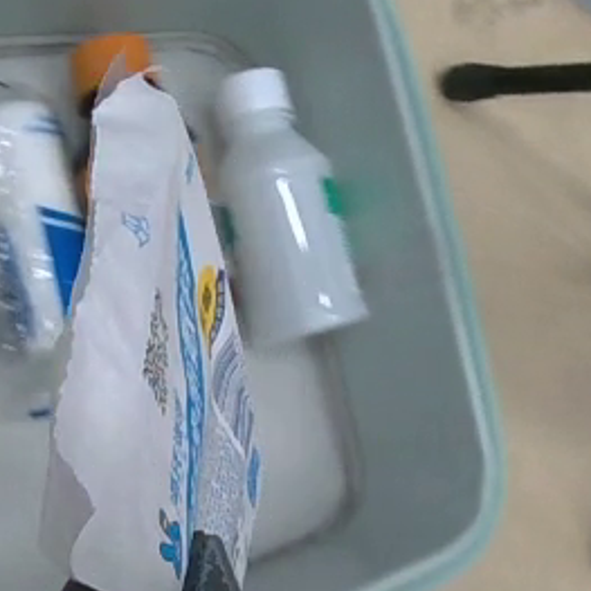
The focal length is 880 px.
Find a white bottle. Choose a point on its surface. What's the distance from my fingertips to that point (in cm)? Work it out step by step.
Where the fingertips would meet: pixel (163, 547), depth ≈ 14.8 cm
White bottle: pixel (299, 293), depth ≈ 31.4 cm
Forward = object depth − fingertip depth = 31.4 − 14.8 = 16.6 cm
Right of the fingertips ≈ 4.0 cm
Down from the fingertips ≈ -6.4 cm
Straight-line distance = √(forward² + right² + down²) = √(16.6² + 4.0² + (-6.4)²) = 18.2 cm
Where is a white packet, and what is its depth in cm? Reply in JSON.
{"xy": [156, 461], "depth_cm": 11.2}
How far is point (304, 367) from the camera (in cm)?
35.7
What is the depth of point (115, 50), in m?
0.290
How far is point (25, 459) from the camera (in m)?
0.298
